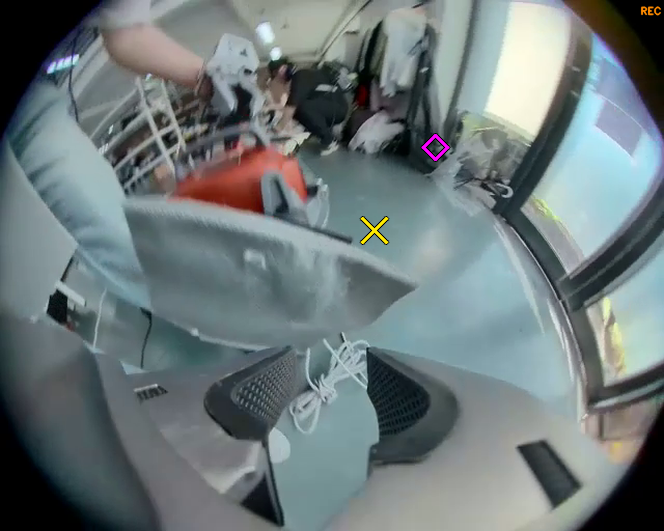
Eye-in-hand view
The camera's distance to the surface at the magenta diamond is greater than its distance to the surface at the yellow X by 0.18 m.
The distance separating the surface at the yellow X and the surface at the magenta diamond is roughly 0.94 m.
